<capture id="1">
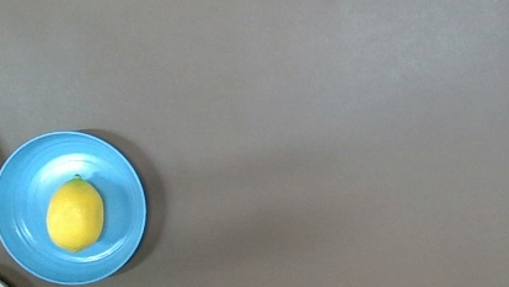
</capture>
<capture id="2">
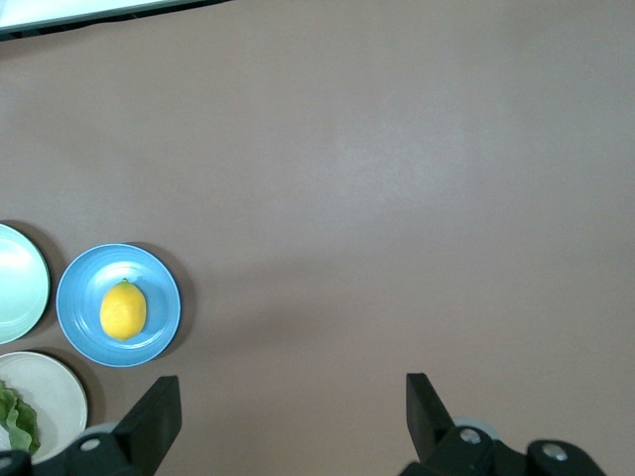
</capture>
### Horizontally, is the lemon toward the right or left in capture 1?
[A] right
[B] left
[B] left

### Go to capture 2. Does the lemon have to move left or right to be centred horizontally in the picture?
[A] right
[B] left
[A] right

